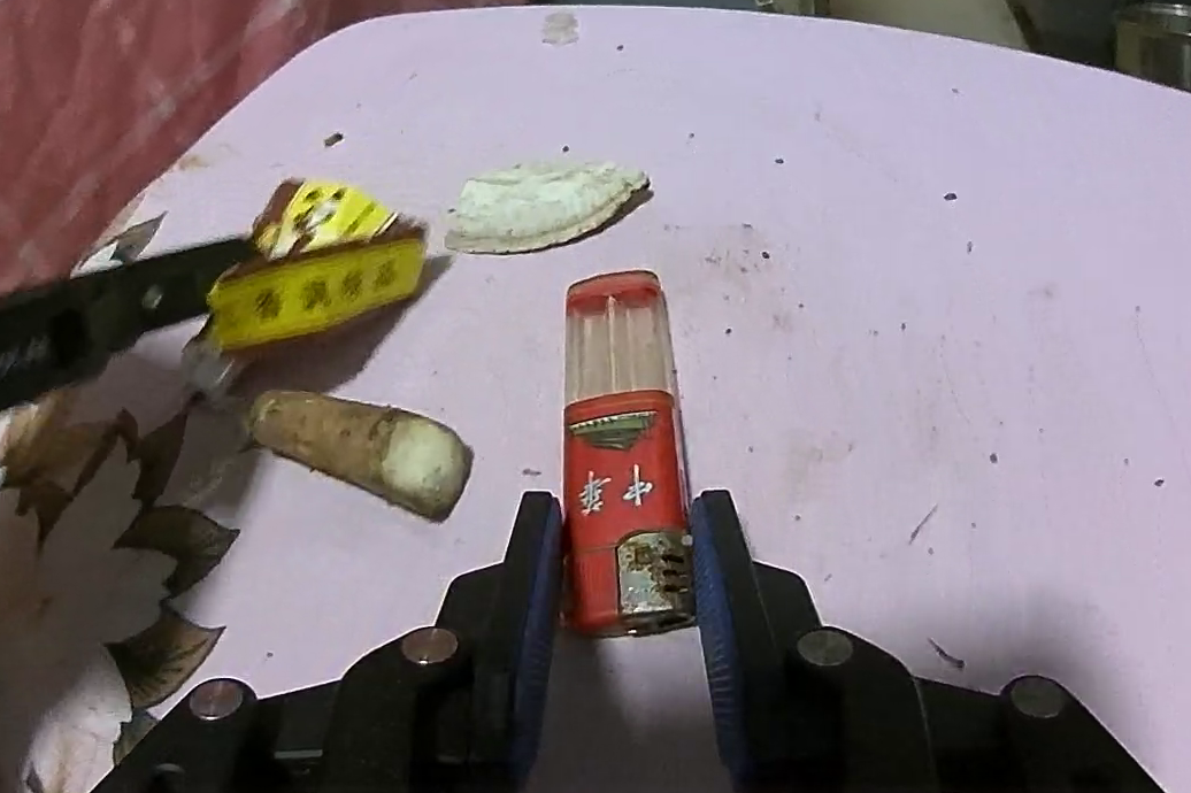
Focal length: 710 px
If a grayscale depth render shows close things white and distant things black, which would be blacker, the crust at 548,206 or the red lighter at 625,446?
the crust
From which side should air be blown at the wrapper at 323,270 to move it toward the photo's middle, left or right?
left
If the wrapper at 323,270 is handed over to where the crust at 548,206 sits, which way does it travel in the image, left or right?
right
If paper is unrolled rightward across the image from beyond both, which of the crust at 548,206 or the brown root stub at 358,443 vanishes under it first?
the brown root stub
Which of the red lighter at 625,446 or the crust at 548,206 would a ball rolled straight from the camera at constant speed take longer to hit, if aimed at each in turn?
the crust
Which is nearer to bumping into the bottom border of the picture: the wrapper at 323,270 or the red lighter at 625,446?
the red lighter
